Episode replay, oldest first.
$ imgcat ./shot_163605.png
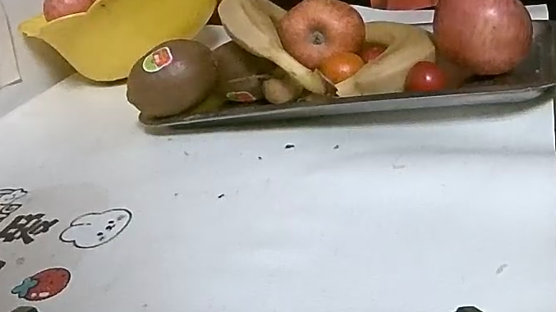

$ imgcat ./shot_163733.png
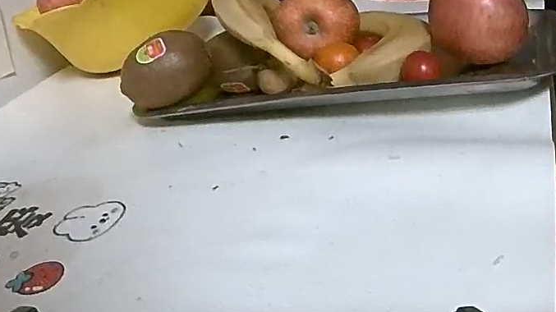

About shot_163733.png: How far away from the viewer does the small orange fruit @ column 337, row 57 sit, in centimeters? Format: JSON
{"estimate_cm": 41.4}
